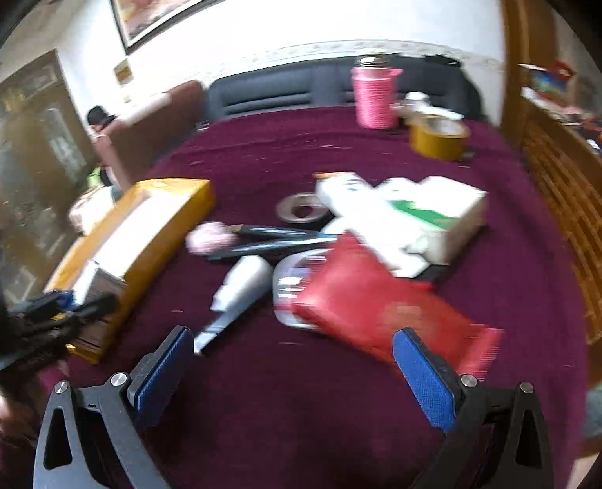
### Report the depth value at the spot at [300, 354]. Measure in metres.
Approximately 0.18 m

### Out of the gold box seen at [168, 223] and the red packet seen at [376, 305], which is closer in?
The red packet

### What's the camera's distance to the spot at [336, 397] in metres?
Approximately 0.15 m

